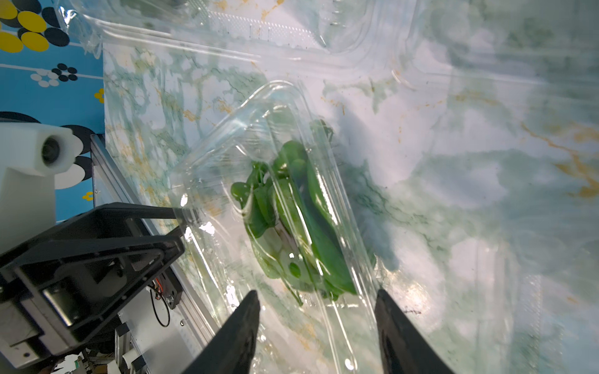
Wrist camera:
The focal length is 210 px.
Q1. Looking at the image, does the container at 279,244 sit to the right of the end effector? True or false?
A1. false

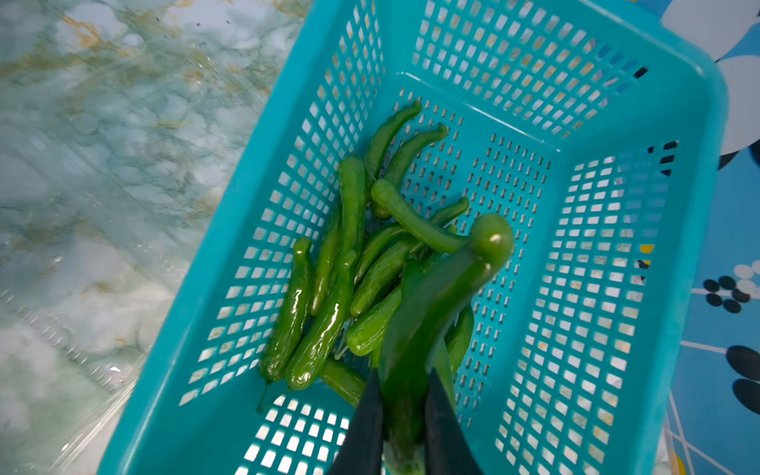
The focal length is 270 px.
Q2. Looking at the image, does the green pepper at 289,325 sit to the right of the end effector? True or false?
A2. false

